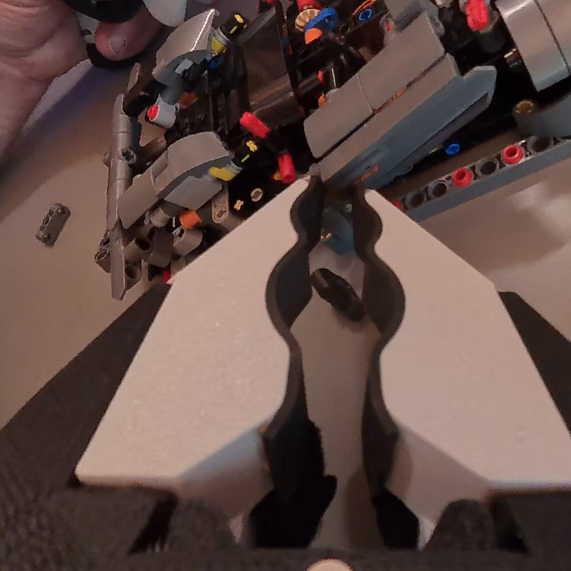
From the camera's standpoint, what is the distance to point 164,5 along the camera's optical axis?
235 mm

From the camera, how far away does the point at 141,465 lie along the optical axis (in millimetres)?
69

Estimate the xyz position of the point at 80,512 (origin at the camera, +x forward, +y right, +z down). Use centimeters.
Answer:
(6.5, -2.3, 2.5)

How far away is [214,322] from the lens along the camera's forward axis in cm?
8.9

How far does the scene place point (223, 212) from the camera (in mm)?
181

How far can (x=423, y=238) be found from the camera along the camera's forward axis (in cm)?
10.5

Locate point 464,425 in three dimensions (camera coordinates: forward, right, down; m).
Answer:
(0.070, 0.025, 0.018)

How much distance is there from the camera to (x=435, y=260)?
0.10m

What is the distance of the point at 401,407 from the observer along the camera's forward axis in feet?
0.24

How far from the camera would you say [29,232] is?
326 millimetres

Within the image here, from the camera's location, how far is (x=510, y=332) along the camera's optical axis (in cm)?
8.3

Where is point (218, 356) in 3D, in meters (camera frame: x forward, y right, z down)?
(0.083, -0.010, 0.010)
